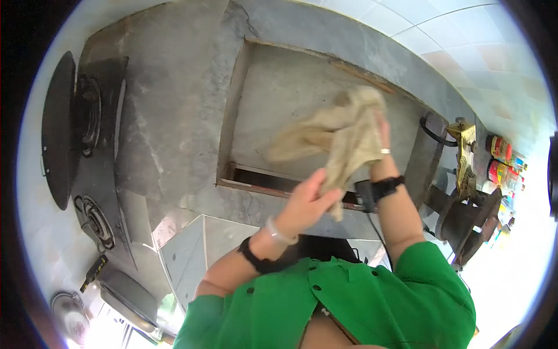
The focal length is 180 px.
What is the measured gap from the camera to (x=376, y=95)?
35.6 centimetres

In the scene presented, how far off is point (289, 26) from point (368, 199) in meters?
0.427

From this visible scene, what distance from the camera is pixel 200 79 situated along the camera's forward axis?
33.4 centimetres

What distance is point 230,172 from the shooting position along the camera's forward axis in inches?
21.35

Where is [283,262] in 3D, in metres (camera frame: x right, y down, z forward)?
(-0.013, 0.164, 0.315)

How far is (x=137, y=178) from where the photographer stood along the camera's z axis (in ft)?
1.312

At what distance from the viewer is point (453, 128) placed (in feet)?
1.109

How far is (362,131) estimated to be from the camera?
12.02 inches

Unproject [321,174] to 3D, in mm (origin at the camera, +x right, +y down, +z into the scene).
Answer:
(50, -3, 285)

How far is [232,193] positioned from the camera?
43.6cm

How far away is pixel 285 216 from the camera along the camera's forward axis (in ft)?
0.872

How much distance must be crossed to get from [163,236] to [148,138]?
0.328 meters

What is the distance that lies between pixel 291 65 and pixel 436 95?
0.476 m

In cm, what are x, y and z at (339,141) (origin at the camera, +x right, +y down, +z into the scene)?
(9.5, -6.9, 33.3)

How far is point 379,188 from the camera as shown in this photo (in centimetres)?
33.6
